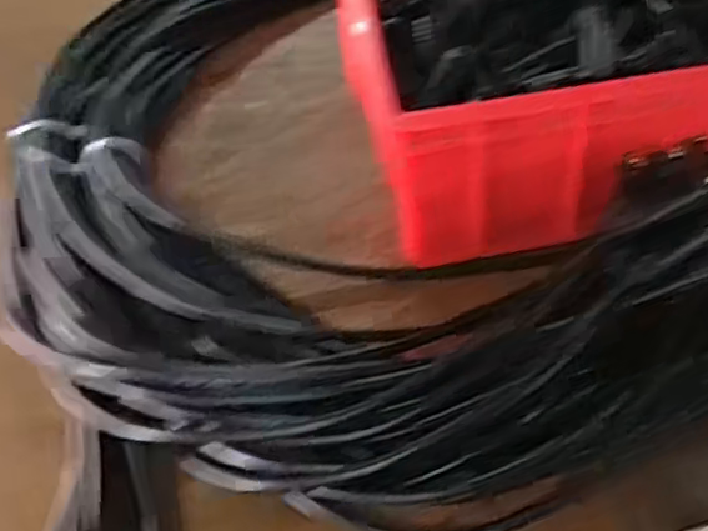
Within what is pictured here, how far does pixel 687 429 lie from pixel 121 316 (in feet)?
1.22

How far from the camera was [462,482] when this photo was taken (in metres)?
0.45

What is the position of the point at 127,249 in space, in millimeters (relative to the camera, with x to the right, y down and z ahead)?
(-154, -12, 583)

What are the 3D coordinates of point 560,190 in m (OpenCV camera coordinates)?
(0.146, -0.053, 0.525)

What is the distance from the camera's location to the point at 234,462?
480 mm

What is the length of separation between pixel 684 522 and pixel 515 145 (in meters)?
0.25

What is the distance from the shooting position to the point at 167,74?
2.385 feet

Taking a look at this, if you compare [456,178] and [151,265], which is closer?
[456,178]

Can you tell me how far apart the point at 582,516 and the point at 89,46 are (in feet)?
1.87

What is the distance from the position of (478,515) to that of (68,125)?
18.30 inches

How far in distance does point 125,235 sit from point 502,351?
29.1 centimetres

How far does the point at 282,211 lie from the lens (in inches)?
25.45

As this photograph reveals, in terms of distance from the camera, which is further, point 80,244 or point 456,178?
point 80,244

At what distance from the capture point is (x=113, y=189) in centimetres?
62.4

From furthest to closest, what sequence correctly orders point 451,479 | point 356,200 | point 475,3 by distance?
1. point 356,200
2. point 475,3
3. point 451,479

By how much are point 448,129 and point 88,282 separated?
27.4 cm

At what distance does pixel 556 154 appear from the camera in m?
0.50

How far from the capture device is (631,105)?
1.615ft

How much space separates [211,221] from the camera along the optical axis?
653 millimetres

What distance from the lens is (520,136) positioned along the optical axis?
18.81 inches

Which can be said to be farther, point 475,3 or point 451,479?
point 475,3

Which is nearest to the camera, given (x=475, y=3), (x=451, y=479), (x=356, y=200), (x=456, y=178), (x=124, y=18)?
(x=451, y=479)

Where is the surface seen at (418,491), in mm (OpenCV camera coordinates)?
(40, 132, 453)
